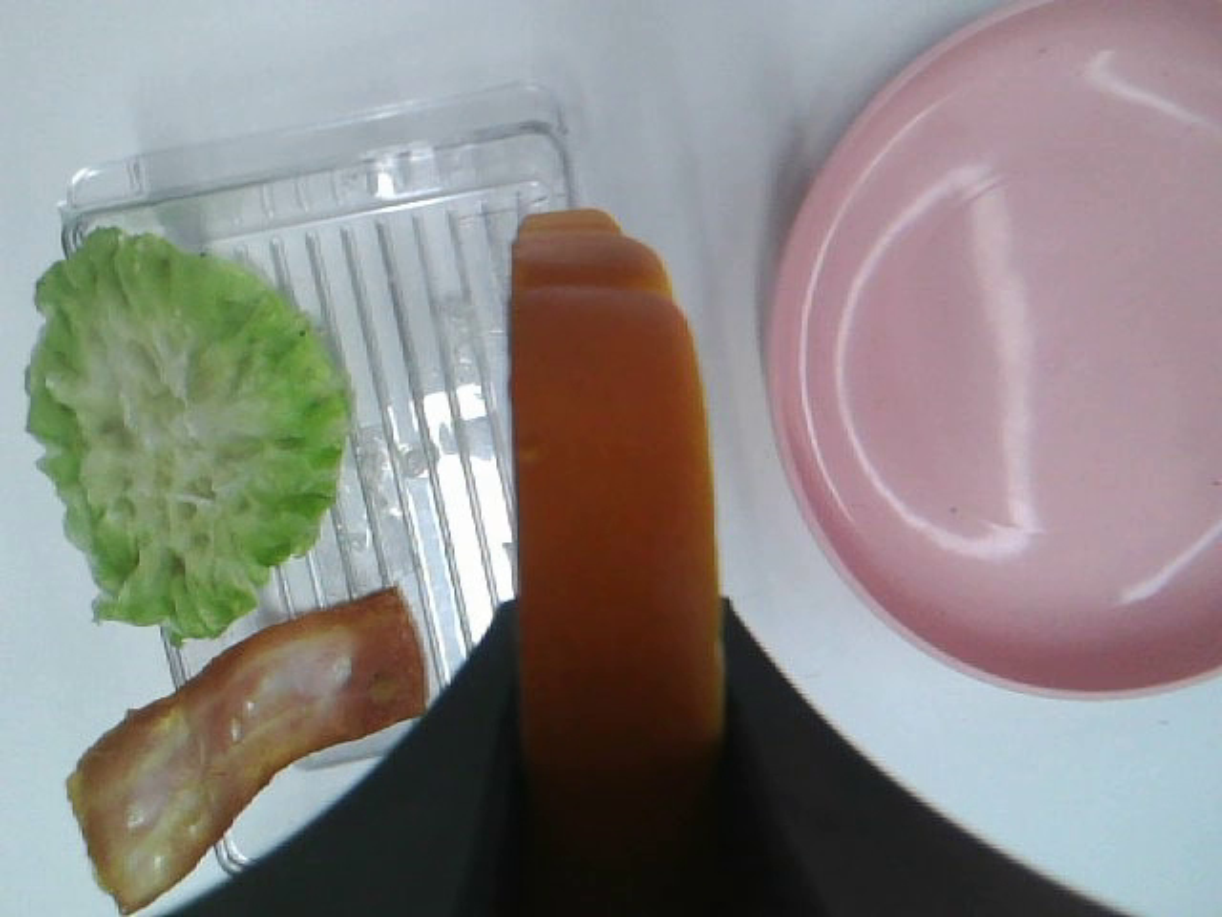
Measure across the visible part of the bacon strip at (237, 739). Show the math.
Actual size ≈ 10.7 cm
Opposite edges: (86, 846), (411, 618)
Size in the image = sqrt((411 - 86)^2 + (846 - 618)^2) = 397 px
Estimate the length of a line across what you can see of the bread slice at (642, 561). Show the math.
Actual size ≈ 1.8 cm
Opposite edges: (519, 565), (717, 560)
Size in the image = sqrt((717 - 519)^2 + (565 - 560)^2) = 198 px
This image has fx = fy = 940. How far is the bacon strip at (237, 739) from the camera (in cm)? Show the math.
Distance from the camera = focal length * actual size / size in the image = 940 * 10.7 / 397 = 25.3 cm
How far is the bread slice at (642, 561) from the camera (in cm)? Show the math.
Distance from the camera = focal length * actual size / size in the image = 940 * 1.8 / 198 = 8.5 cm
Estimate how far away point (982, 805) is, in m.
0.326
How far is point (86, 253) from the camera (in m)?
0.241
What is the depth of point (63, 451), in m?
0.222
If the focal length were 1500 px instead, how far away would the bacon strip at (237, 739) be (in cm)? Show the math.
Distance from the camera = focal length * actual size / size in the image = 1500 * 10.7 / 397 = 40.4 cm
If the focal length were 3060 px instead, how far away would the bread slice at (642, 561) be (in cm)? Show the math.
Distance from the camera = focal length * actual size / size in the image = 3060 * 1.8 / 198 = 27.8 cm
